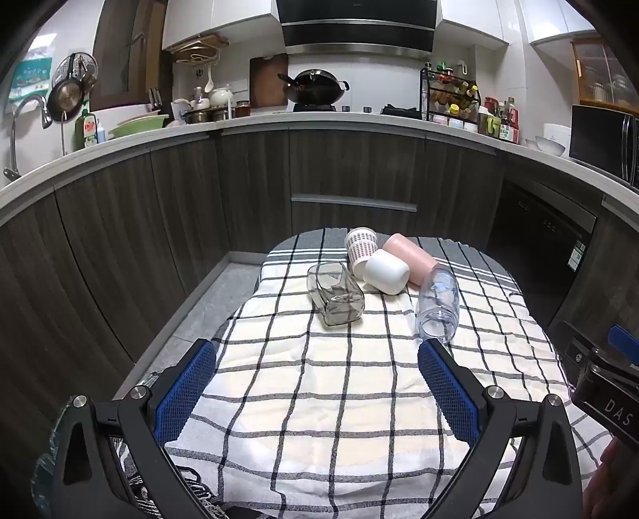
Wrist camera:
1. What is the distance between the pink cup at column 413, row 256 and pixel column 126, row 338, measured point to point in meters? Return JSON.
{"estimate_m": 0.901}
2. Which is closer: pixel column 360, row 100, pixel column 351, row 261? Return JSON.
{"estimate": "pixel column 351, row 261"}
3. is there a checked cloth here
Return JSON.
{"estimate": true}
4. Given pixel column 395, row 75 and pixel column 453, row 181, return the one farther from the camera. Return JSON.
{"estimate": "pixel column 395, row 75"}
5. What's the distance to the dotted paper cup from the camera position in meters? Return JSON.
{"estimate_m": 0.461}
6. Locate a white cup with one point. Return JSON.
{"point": [385, 274]}
